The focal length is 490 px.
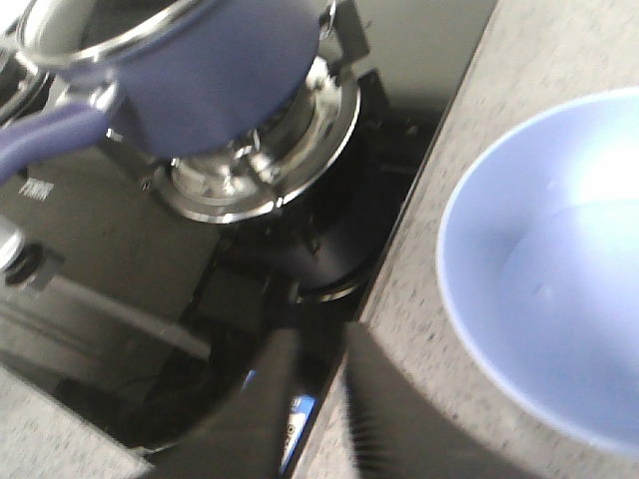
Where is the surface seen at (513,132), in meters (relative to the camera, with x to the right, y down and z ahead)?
(0.087, -0.044, 0.225)

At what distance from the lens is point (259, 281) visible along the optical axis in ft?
1.04

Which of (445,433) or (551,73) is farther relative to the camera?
(551,73)

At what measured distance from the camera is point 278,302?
30.4cm

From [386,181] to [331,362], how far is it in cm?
12.5

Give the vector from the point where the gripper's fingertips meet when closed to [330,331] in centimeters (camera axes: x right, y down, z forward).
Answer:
(0.4, 2.7, 16.4)

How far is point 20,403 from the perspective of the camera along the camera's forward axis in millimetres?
337

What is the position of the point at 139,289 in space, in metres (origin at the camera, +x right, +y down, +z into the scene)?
(-0.132, 0.043, 0.351)

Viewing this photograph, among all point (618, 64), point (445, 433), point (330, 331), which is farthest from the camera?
point (618, 64)

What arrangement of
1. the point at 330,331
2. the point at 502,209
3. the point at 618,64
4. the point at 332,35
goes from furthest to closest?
the point at 332,35 > the point at 618,64 > the point at 330,331 > the point at 502,209

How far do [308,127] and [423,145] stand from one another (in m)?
0.09

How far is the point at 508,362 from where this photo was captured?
7.74 inches

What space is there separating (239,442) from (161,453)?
0.24 metres

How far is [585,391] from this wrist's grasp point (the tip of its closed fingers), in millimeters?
148

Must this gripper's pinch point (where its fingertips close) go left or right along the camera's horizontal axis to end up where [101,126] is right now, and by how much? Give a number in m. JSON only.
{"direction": "left", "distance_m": 0.114}

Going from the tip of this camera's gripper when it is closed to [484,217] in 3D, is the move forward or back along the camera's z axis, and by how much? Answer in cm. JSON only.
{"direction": "forward", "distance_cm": 11.4}

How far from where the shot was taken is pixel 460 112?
1.109 ft

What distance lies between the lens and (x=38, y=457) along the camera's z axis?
0.31m

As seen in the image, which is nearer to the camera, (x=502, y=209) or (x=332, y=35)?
(x=502, y=209)

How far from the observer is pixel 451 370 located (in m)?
0.25

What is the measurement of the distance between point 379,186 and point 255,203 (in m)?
0.09

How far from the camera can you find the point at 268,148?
34.3cm

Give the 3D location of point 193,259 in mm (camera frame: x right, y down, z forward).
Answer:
(-93, 22, 348)

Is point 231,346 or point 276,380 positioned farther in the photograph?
point 231,346

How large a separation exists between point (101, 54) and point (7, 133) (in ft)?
0.19

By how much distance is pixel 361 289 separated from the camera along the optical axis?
0.947ft

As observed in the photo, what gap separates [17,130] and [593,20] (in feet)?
1.18
